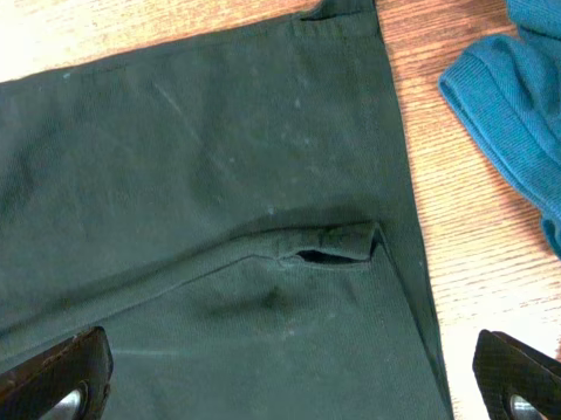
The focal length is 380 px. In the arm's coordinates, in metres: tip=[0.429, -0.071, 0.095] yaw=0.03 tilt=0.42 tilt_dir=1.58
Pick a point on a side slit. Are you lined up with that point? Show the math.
Side slit: at (333, 247)
Spot straight below the gripper: (300, 272)
Error right in the picture ≈ 0.015 m
Error up in the picture ≈ 0.015 m
Picture right, in the arm's axes = (cos(yaw), sin(yaw)) = (cos(0.03), sin(0.03)) = (1.000, 0.030)
Picture up, in the arm's axes = (-sin(yaw), cos(yaw)) = (-0.030, 1.000)
Move = error right × picture right + error up × picture up = 0.015 × (1.000, 0.030) + 0.015 × (-0.030, 1.000) = (0.015, 0.015) m
Target = tip + move = (0.429, -0.071) + (0.015, 0.015) = (0.444, -0.056) m
Distance to move = √(0.015² + 0.015²) = 0.021 m
Lined up (within 0.02 m)? 0.021 ≥ 0.02, so no
